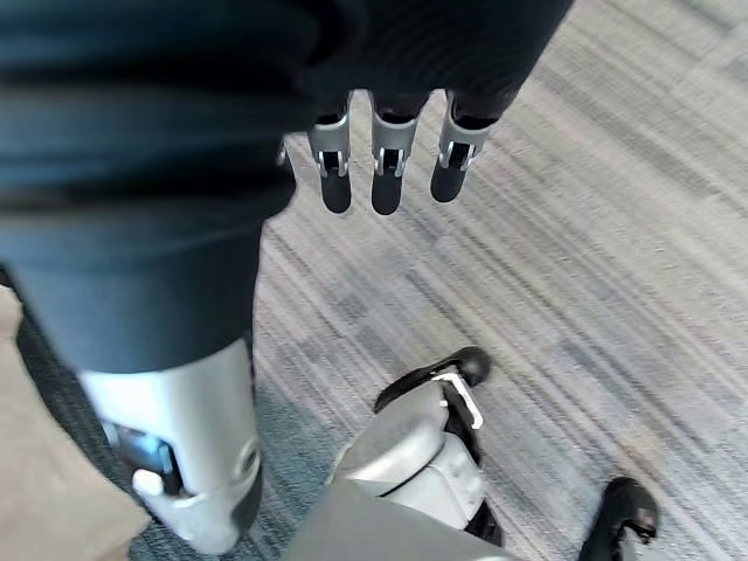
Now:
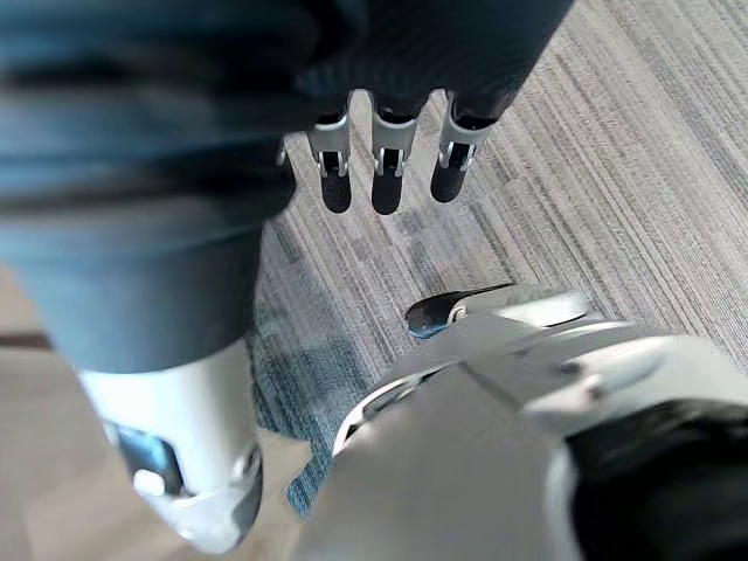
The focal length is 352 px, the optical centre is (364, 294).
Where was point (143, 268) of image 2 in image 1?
on the gripper
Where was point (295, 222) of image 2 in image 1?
hidden
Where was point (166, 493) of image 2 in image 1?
on the gripper
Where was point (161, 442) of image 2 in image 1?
on the gripper
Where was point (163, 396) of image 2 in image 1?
on the gripper
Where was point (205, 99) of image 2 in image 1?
on the gripper
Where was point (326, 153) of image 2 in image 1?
on the gripper
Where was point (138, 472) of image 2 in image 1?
on the gripper
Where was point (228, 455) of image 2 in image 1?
on the gripper
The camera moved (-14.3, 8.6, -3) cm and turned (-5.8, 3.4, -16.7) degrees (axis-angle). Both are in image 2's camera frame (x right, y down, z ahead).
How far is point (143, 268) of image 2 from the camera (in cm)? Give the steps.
In image 1: it moves with the camera, so can't triangulate
Depth by eye ≈ 5.5 cm
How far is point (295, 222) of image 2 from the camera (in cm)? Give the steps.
In image 1: hidden, so can't triangulate
Depth by eye ≈ 72.5 cm
